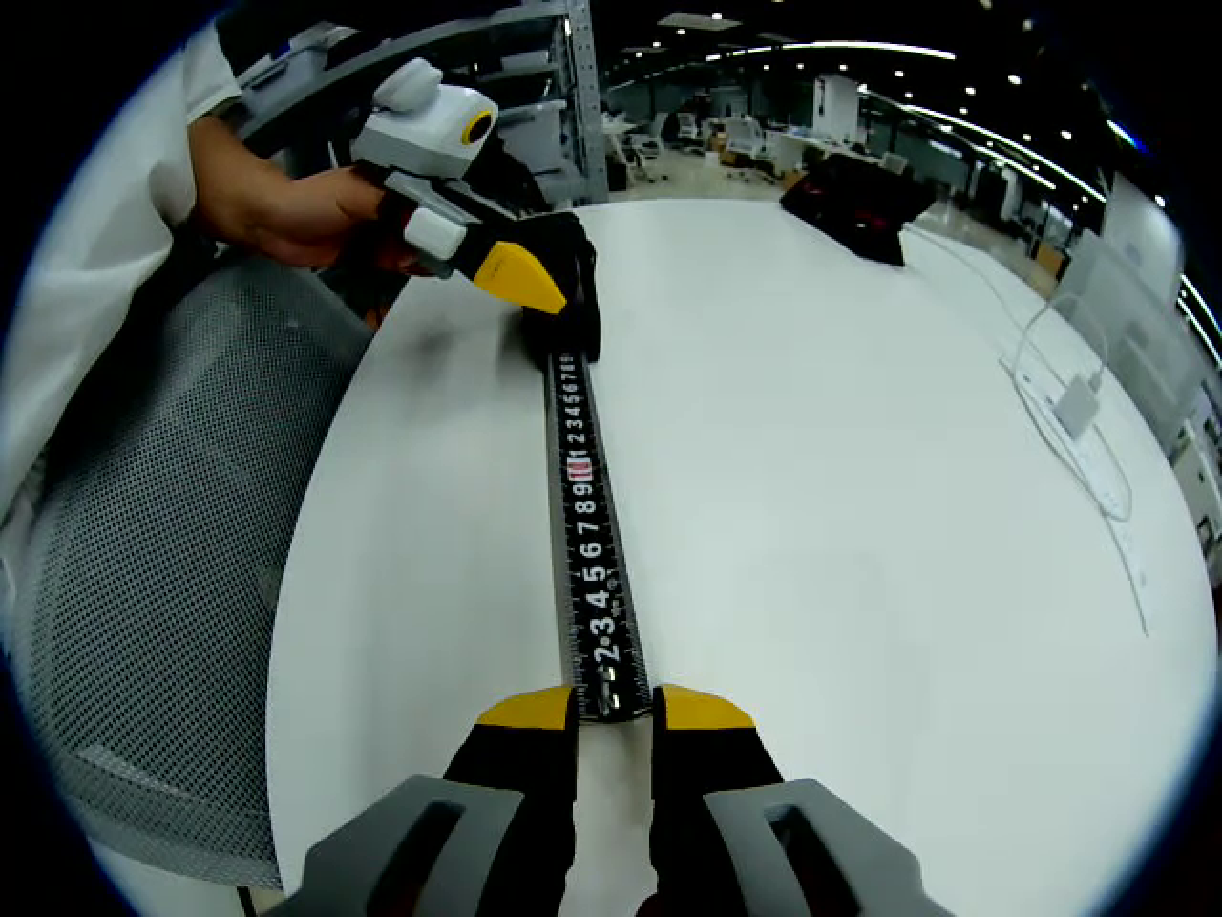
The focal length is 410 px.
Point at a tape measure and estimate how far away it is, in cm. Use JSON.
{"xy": [608, 677], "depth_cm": 11.3}
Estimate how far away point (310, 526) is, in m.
0.177
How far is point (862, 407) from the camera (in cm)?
20.7
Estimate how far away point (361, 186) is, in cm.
16.2
